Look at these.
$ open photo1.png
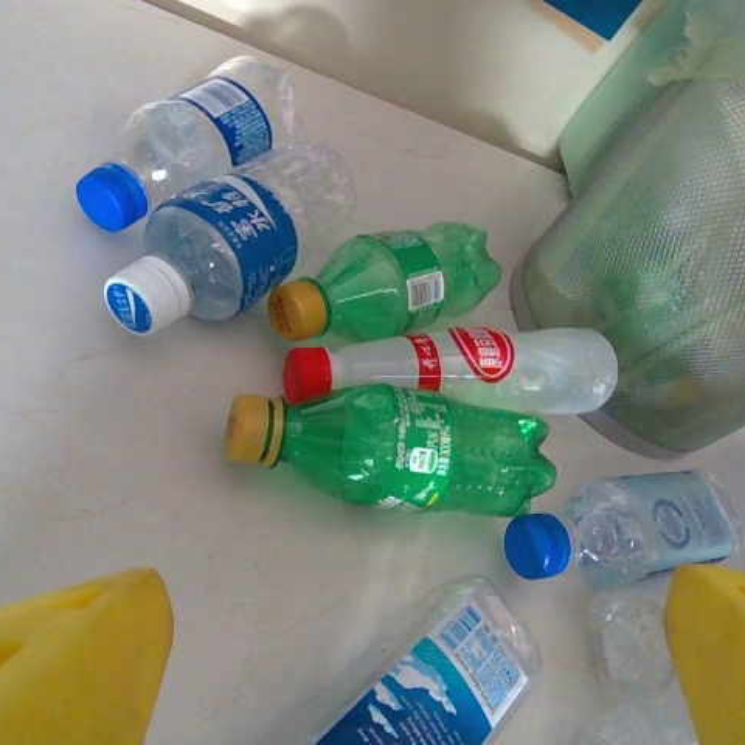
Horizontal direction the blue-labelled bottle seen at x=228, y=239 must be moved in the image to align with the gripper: right.
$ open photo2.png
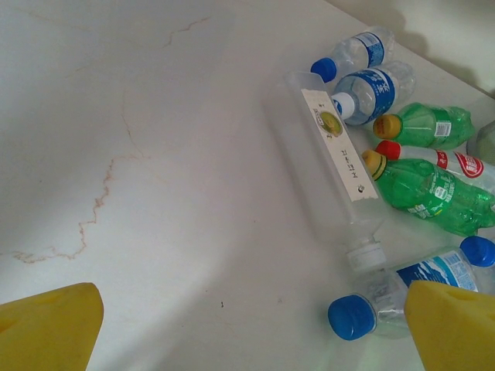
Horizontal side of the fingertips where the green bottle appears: right
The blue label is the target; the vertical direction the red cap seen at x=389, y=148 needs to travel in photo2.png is up.
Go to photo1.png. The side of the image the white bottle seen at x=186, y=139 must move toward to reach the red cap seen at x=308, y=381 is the right.
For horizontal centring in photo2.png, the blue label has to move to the left.
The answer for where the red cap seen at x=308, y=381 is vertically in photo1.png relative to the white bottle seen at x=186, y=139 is down.
